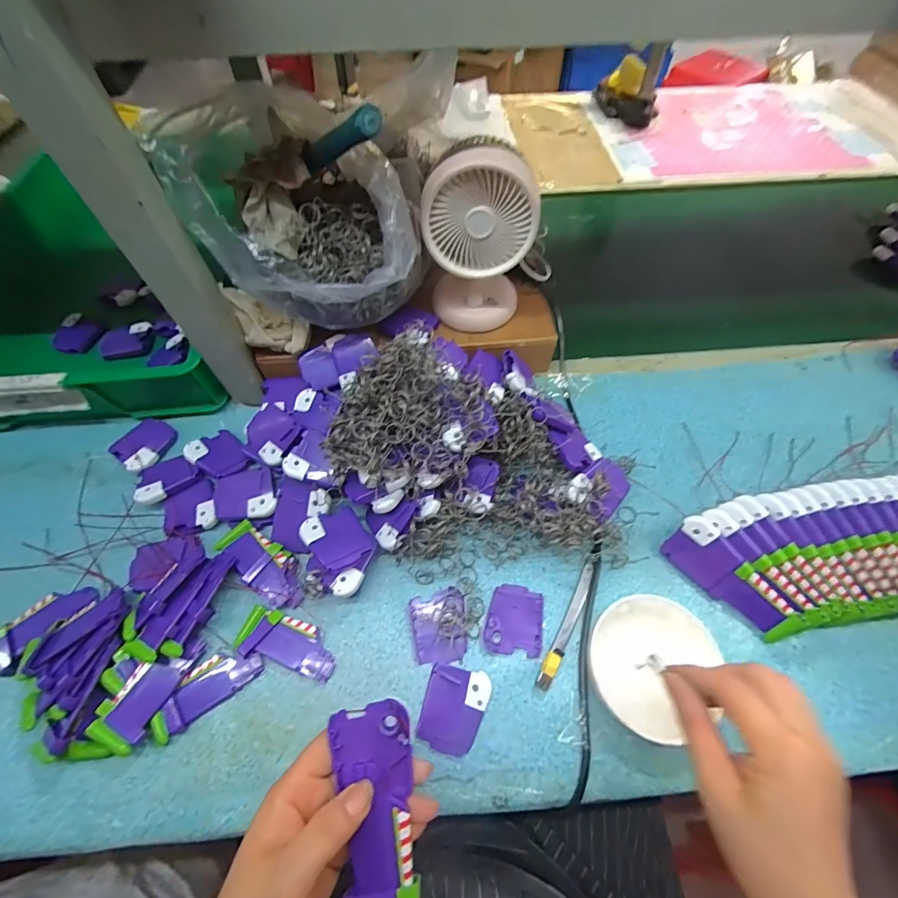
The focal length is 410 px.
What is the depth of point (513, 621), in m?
0.380
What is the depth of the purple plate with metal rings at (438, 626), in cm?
37.9
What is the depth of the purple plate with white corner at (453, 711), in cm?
34.7
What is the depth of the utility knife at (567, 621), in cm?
37.9
